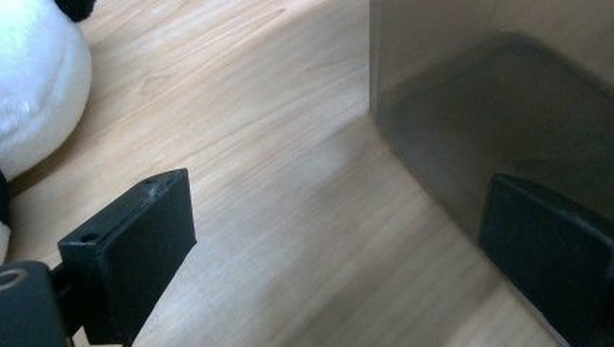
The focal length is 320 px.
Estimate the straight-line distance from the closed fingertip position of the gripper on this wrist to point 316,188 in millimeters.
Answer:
42

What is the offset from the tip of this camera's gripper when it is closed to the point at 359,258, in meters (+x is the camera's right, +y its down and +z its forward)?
(0.014, 0.030, 0.025)

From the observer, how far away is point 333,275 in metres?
0.136

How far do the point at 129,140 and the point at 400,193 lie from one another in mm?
149

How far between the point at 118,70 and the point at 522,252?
0.234m

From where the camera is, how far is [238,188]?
0.517ft

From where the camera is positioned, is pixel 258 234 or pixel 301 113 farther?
pixel 301 113

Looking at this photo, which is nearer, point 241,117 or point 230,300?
point 230,300

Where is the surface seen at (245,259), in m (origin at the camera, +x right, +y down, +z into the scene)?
(-0.028, 0.039, 0.141)

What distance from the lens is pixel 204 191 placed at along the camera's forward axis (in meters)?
0.158

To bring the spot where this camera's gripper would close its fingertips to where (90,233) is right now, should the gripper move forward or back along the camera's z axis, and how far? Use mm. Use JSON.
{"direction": "back", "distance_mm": 52}

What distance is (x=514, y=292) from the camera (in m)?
0.128

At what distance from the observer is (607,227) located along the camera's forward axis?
62mm

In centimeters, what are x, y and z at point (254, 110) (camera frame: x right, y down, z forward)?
(-3.0, -3.6, 18.0)

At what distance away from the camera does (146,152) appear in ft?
0.562

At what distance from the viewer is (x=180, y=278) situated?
0.139 meters

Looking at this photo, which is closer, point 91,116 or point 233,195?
point 233,195

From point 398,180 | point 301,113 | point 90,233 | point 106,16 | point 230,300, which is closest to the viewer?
point 90,233

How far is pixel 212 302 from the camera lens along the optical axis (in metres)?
0.134

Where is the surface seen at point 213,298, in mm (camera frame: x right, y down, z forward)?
(-40, 54, 135)

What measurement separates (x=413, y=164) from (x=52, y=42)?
173 mm

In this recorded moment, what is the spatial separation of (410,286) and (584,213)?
0.252 feet

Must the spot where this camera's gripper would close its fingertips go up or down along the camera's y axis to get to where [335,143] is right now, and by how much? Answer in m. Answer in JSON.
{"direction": "up", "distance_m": 0.023}

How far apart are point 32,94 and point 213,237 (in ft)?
0.322

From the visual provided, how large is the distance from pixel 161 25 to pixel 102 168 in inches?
4.54

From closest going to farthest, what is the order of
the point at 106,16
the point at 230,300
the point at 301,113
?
the point at 230,300 → the point at 301,113 → the point at 106,16

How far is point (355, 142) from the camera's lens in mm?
165
